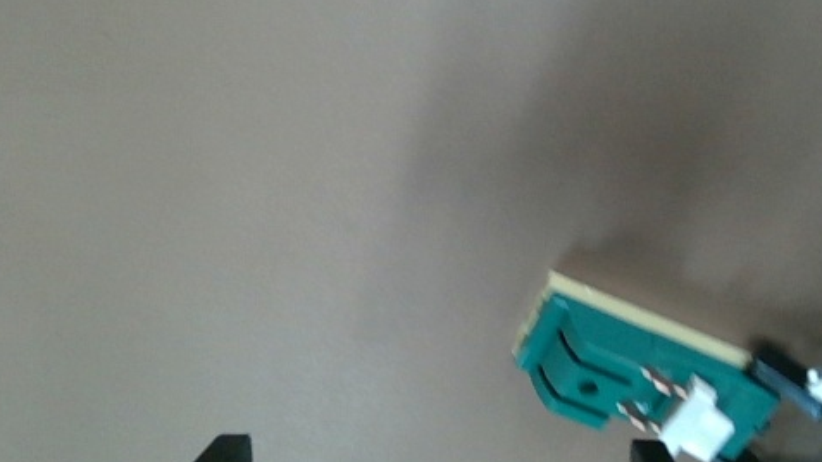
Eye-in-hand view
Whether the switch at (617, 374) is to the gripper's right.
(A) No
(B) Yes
B

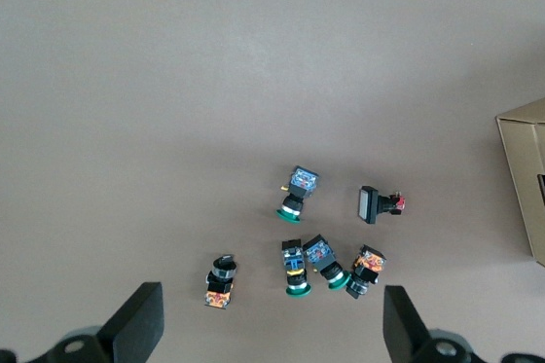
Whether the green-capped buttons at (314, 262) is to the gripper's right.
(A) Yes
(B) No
A

